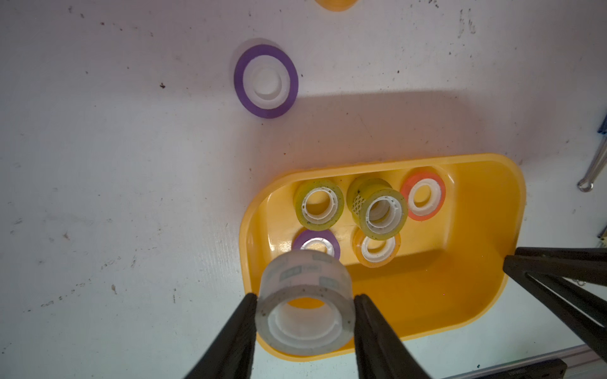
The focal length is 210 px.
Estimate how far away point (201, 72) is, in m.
0.176
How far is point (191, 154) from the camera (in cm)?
19.1
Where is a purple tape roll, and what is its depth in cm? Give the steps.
Pixel: (260, 50)
Edge pixels: (237, 93), (295, 68)
Size in pixels = sqrt((295 - 237)^2 + (93 - 68)^2) = 63 px
Real size: about 5.3 cm
Depth = focal length * real size / size in pixels = 210 * 5.3 / 63 = 17.7 cm
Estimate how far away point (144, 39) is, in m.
0.164
